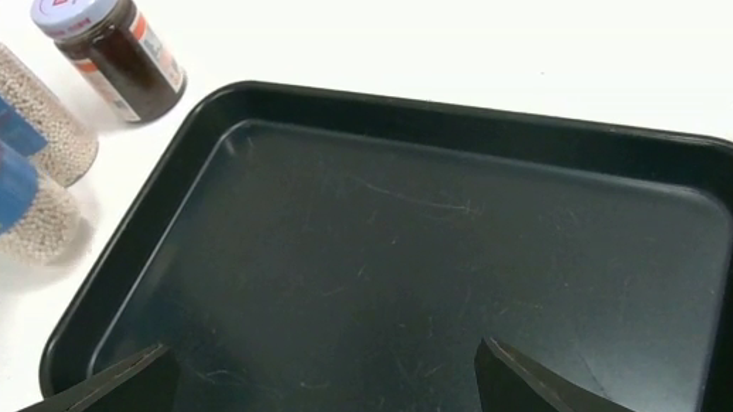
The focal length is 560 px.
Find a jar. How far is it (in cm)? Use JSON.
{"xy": [94, 21], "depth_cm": 35.1}
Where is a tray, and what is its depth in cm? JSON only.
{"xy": [323, 248], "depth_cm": 32.6}
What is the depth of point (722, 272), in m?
0.255
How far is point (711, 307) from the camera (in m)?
0.250
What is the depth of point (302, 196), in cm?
34.9
